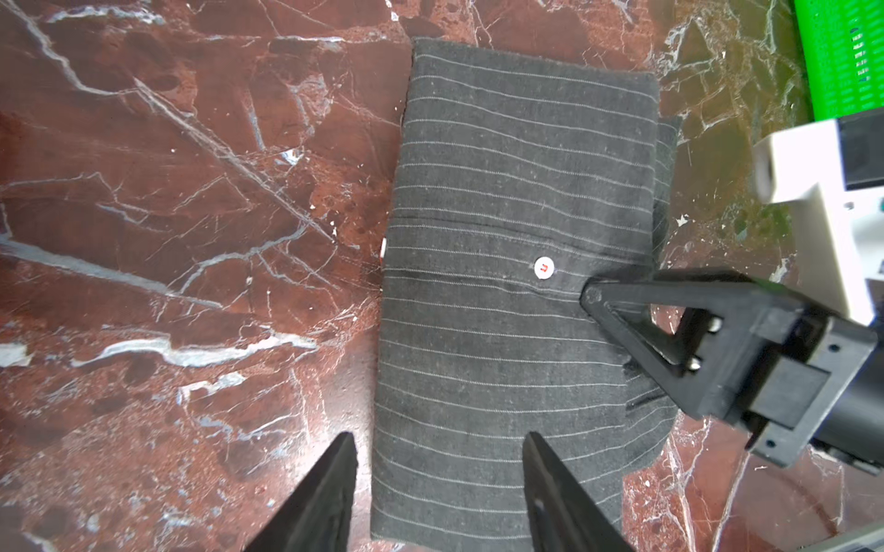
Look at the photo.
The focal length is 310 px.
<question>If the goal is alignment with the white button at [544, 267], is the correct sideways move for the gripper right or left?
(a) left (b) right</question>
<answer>(b)</answer>
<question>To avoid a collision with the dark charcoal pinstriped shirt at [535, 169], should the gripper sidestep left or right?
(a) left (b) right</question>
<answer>(a)</answer>
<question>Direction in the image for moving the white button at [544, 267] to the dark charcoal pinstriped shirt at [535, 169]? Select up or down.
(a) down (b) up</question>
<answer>(b)</answer>
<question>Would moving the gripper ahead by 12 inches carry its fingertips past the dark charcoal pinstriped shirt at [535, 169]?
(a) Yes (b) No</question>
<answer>(a)</answer>
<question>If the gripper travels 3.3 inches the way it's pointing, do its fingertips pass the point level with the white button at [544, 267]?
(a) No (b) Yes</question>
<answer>(a)</answer>
